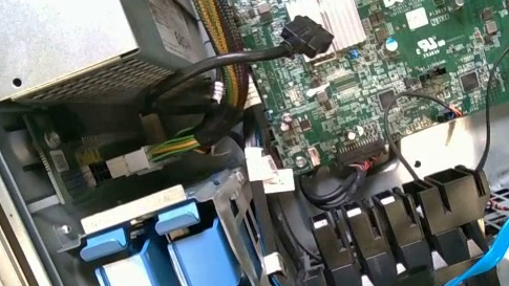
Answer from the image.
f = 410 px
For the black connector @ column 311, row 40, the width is 0.024 meters.
